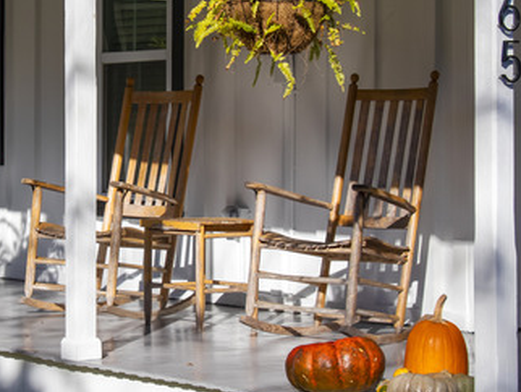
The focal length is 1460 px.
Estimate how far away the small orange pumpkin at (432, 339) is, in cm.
442.2
